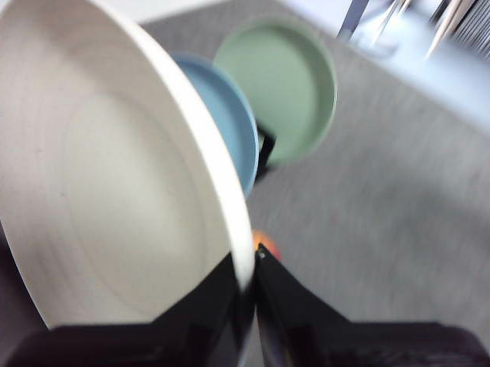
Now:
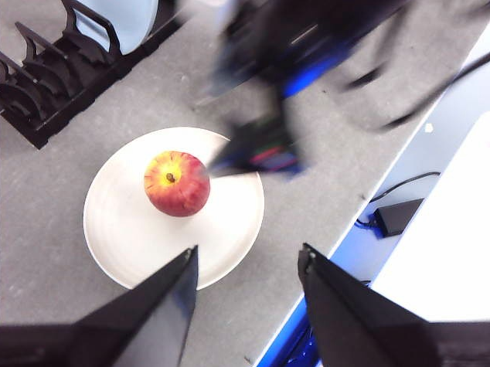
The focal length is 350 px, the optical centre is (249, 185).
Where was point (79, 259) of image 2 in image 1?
out of view
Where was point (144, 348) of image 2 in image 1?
on the gripper
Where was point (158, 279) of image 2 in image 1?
on the gripper
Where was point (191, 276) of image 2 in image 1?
on the gripper
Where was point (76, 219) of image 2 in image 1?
out of view
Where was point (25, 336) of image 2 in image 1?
on the gripper
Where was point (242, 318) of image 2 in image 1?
out of view
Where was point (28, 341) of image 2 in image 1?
on the gripper
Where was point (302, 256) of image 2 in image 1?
on the gripper
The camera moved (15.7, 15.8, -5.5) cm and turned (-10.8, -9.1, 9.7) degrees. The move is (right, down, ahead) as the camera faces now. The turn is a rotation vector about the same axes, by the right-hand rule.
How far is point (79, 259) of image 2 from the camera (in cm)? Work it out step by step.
Match in image 1: out of view, so can't triangulate
Depth ~ 39.5 cm
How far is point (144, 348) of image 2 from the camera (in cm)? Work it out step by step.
Match in image 1: it moves with the camera, so can't triangulate
Depth ~ 8.1 cm
